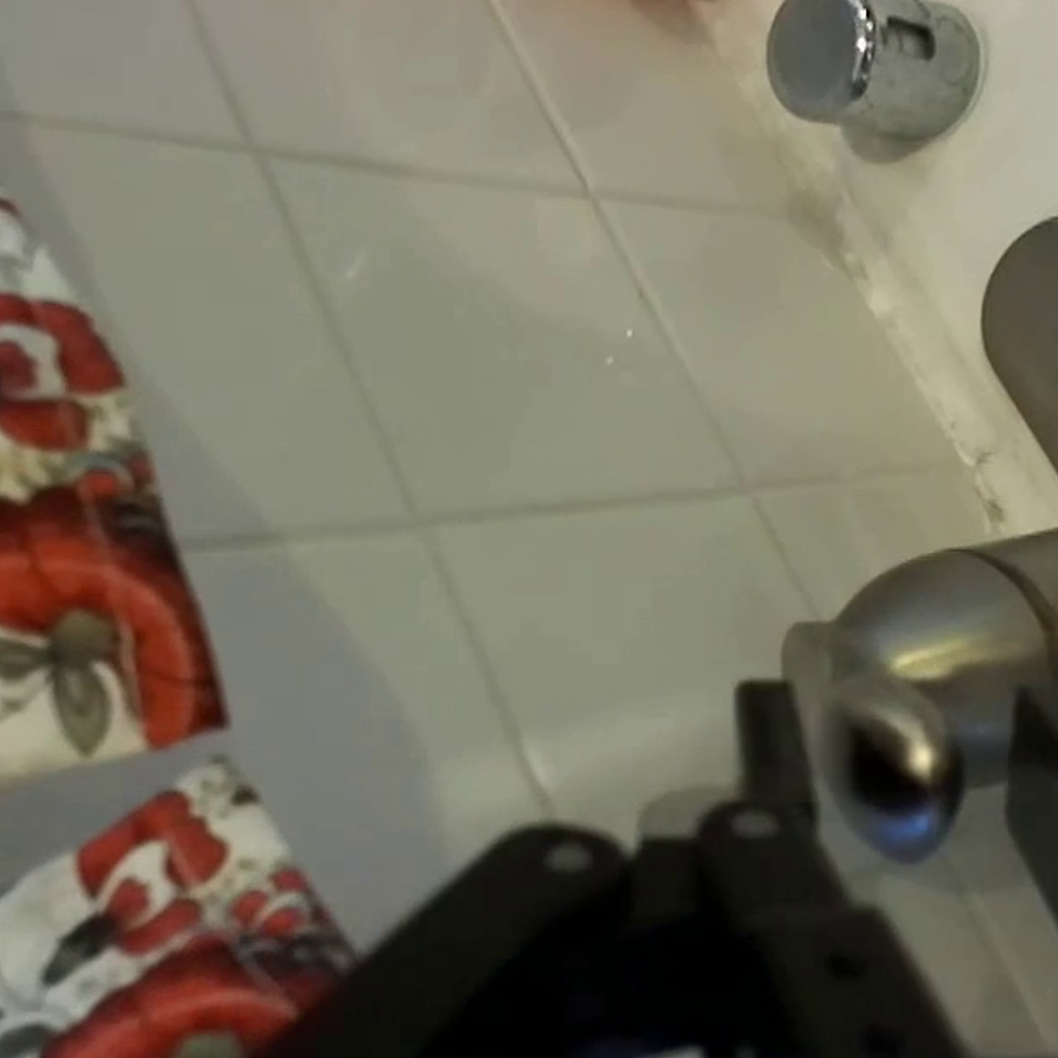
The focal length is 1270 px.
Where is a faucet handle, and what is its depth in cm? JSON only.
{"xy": [872, 57], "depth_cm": 38.9}
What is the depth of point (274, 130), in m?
0.330
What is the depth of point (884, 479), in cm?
40.8
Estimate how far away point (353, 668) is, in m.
0.260
